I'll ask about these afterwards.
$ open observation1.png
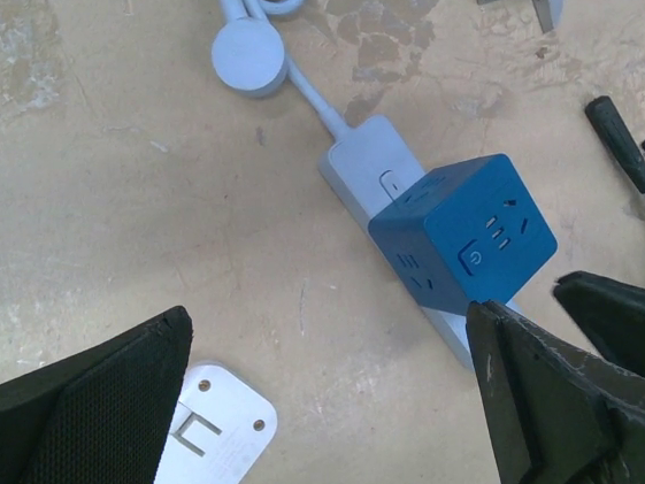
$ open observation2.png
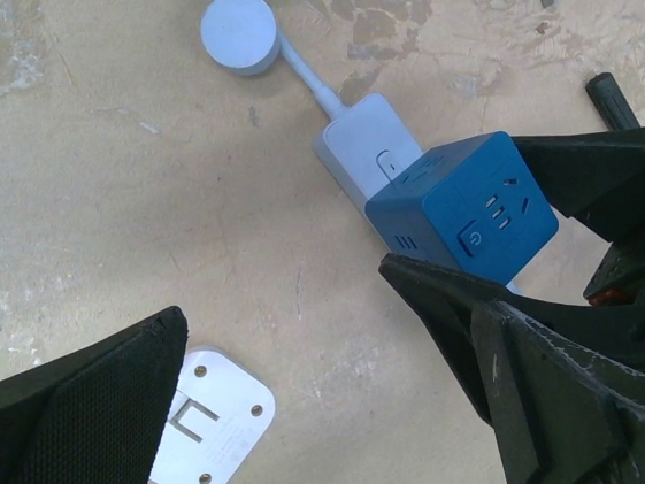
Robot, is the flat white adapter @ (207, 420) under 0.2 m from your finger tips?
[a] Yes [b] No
[a]

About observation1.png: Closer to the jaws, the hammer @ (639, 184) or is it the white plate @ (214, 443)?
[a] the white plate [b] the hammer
[a]

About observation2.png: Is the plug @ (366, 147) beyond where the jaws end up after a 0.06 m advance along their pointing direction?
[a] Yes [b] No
[a]

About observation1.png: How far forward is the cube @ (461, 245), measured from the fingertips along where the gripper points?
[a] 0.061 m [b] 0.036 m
[a]

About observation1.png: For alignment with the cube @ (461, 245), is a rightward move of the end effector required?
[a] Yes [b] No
[a]

